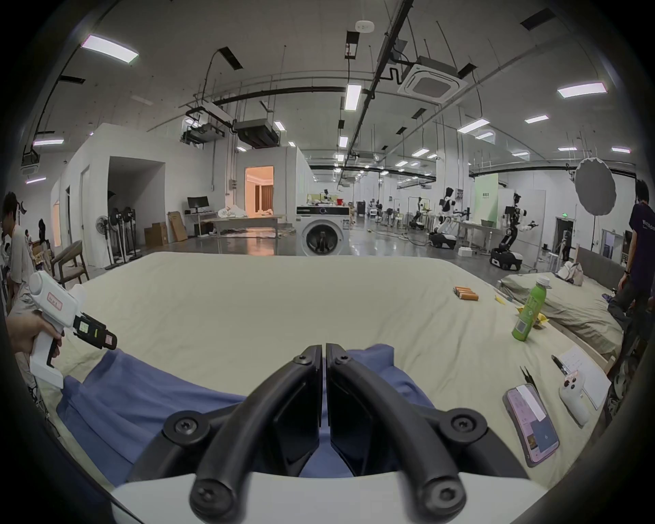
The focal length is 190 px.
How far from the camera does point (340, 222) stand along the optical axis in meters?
2.03

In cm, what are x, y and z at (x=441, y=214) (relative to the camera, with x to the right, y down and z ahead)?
(286.4, -122.0, 424.1)

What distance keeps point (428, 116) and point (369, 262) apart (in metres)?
8.66

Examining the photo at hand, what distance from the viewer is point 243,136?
190.87 inches

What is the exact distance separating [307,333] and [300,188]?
23.462ft

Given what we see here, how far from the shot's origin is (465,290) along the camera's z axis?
589 mm

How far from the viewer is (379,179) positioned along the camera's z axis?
7.33 meters

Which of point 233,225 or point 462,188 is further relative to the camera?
point 462,188

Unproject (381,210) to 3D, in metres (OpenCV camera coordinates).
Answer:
(2.131, -2.069, 7.353)

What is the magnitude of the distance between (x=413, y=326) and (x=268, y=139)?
6794 millimetres

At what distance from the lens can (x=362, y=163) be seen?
7619 mm

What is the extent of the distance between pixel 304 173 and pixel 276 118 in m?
3.12

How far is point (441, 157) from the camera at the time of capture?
5547 millimetres

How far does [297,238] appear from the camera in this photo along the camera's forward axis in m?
2.09

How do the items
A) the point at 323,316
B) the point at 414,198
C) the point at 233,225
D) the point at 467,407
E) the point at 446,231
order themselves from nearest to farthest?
the point at 467,407 → the point at 323,316 → the point at 233,225 → the point at 446,231 → the point at 414,198

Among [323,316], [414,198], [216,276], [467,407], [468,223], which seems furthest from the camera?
[414,198]

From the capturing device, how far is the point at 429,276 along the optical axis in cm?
76.4

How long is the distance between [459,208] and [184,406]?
25.235ft

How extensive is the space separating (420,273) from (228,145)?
7185 millimetres

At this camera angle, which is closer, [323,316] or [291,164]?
[323,316]

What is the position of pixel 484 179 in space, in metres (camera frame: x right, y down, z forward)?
(4.196, -2.206, 3.739)

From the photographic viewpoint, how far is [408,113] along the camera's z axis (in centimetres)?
604.2

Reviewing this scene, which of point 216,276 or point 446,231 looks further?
point 446,231
